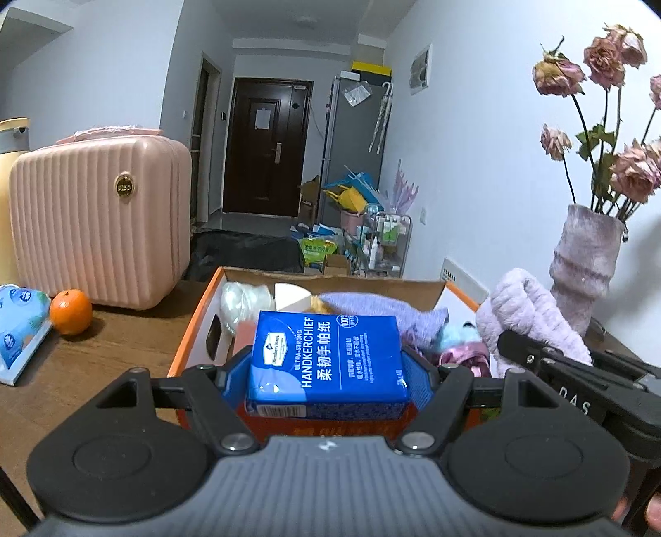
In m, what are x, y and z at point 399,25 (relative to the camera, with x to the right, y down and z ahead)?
(0.696, -2.483, 2.262)

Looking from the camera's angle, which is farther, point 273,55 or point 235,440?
point 273,55

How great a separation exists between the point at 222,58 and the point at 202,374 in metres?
4.373

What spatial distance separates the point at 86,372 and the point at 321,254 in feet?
7.593

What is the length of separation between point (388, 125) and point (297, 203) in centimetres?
230.0

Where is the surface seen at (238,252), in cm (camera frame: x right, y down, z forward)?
(-35.3, -9.3, 116.9)

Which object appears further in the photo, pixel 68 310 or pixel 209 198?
pixel 209 198

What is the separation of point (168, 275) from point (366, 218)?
6.124 ft

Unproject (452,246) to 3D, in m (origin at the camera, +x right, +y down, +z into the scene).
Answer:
(0.594, -0.140, 1.398)

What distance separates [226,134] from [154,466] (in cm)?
481.7

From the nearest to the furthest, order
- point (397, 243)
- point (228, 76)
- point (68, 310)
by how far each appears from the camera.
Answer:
point (68, 310) < point (397, 243) < point (228, 76)

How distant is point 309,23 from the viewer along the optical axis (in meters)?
2.826

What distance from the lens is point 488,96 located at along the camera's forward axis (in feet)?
3.422

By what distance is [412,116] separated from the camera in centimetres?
198.0

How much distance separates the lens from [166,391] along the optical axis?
3.50 inches

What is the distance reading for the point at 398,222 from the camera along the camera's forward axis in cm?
189.5

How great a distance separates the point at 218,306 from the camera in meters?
0.332

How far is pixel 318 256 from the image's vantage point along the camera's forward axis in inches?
99.77

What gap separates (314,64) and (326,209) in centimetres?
260.0

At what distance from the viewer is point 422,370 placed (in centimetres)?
11.2

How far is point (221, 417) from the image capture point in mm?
69

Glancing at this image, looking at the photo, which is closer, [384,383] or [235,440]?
[235,440]

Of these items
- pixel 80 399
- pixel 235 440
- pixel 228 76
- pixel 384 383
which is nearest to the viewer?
pixel 235 440
